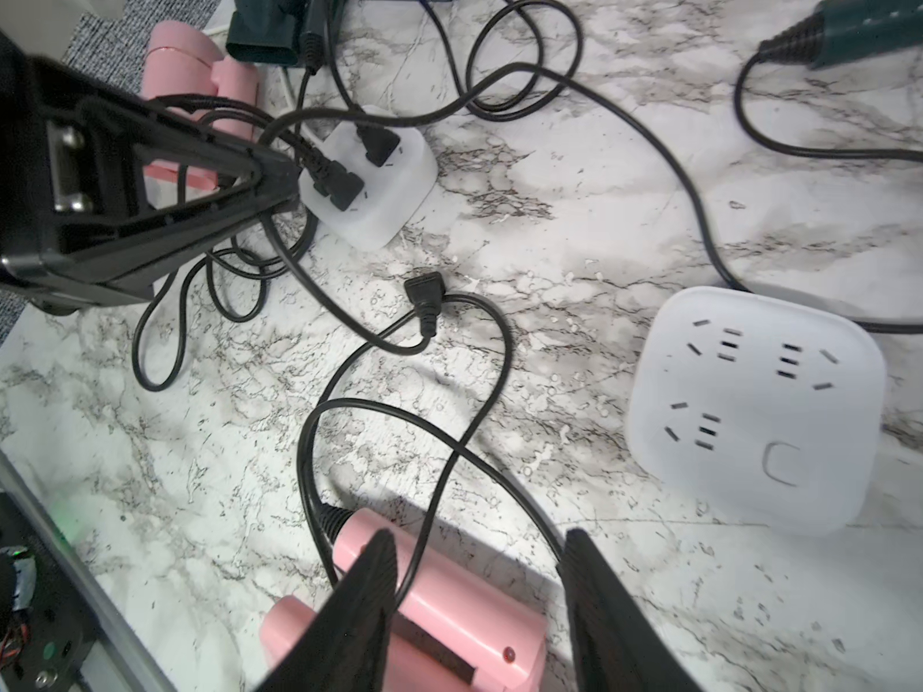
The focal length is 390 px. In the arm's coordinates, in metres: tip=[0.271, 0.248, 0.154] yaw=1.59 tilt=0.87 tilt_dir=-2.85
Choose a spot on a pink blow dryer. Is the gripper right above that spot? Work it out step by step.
Pink blow dryer: pixel (473, 618)
Spot straight below the gripper: (557, 520)
Offset right in the image ≈ -0.039 m
Offset up in the image ≈ -0.041 m
Image right, in the arm's axes = (cos(yaw), sin(yaw)) = (cos(1.59), sin(1.59)) = (-0.019, 1.000)
Image up, in the arm's axes = (-sin(yaw), cos(yaw)) = (-1.000, -0.019)
Move = offset right × image right + offset up × image up = -0.039 × (-0.019, 1.000) + (-0.041) × (-1.000, -0.019) = (0.042, -0.038) m
Target = tip + move = (0.271, 0.248) + (0.042, -0.038) = (0.313, 0.210) m
Distance to move = √(0.042² + (-0.038)²) = 0.057 m
Lined up (within 0.02 m)? 0.057 ≥ 0.02, so no
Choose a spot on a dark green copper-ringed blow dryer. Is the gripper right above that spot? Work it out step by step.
Dark green copper-ringed blow dryer: pixel (850, 30)
Spot straight below the gripper: (557, 520)
Offset right in the image ≈ 0.189 m
Offset up in the image ≈ 0.248 m
Image right, in the arm's axes = (cos(yaw), sin(yaw)) = (cos(1.59), sin(1.59)) = (-0.019, 1.000)
Image up, in the arm's axes = (-sin(yaw), cos(yaw)) = (-1.000, -0.019)
Move = offset right × image right + offset up × image up = 0.189 × (-0.019, 1.000) + 0.248 × (-1.000, -0.019) = (-0.252, 0.184) m
Target = tip + move = (0.271, 0.248) + (-0.252, 0.184) = (0.019, 0.432) m
Distance to move = √((-0.252)² + 0.184²) = 0.312 m
Lined up (within 0.02 m)? 0.312 ≥ 0.02, so no
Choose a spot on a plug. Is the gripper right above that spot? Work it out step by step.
Plug: pixel (381, 140)
Spot straight below the gripper: (557, 520)
Offset right in the image ≈ -0.114 m
Offset up in the image ≈ 0.251 m
Image right, in the arm's axes = (cos(yaw), sin(yaw)) = (cos(1.59), sin(1.59)) = (-0.019, 1.000)
Image up, in the arm's axes = (-sin(yaw), cos(yaw)) = (-1.000, -0.019)
Move = offset right × image right + offset up × image up = -0.114 × (-0.019, 1.000) + 0.251 × (-1.000, -0.019) = (-0.249, -0.119) m
Target = tip + move = (0.271, 0.248) + (-0.249, -0.119) = (0.022, 0.129) m
Distance to move = √((-0.249)² + (-0.119)²) = 0.276 m
Lined up (within 0.02 m)? 0.276 ≥ 0.02, so no
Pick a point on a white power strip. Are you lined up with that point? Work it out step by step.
White power strip: pixel (397, 183)
Spot straight below the gripper: (557, 520)
Offset right in the image ≈ -0.102 m
Offset up in the image ≈ 0.217 m
Image right, in the arm's axes = (cos(yaw), sin(yaw)) = (cos(1.59), sin(1.59)) = (-0.019, 1.000)
Image up, in the arm's axes = (-sin(yaw), cos(yaw)) = (-1.000, -0.019)
Move = offset right × image right + offset up × image up = -0.102 × (-0.019, 1.000) + 0.217 × (-1.000, -0.019) = (-0.215, -0.106) m
Target = tip + move = (0.271, 0.248) + (-0.215, -0.106) = (0.056, 0.142) m
Distance to move = √((-0.215)² + (-0.106)²) = 0.240 m
Lined up (within 0.02 m)? 0.240 ≥ 0.02, so no
